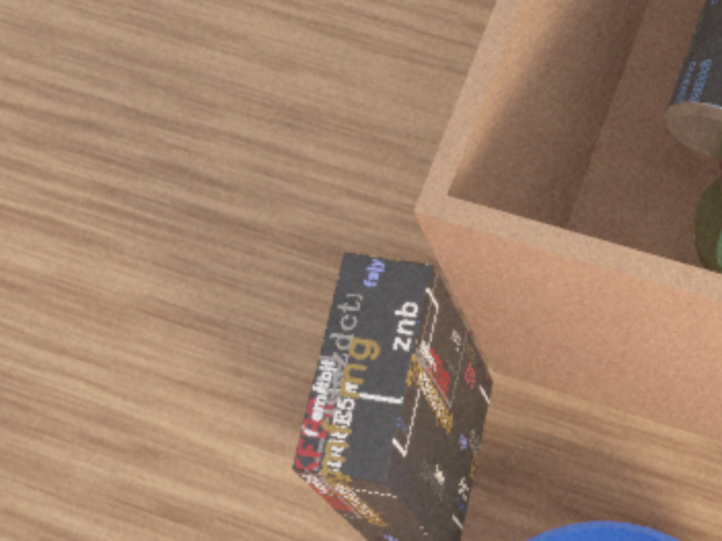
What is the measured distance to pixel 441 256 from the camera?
0.75 m

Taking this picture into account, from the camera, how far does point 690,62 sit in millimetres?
853

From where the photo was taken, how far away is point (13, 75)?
1.03 m

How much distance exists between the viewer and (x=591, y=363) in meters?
0.82

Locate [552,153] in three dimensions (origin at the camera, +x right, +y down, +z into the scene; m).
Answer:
(0.092, -0.057, 0.849)

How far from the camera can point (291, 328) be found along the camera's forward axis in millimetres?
940

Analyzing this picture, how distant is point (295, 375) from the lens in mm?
930

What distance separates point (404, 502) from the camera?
0.75m

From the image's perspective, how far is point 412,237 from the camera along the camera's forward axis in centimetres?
94.3

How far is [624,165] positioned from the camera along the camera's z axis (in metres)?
0.93
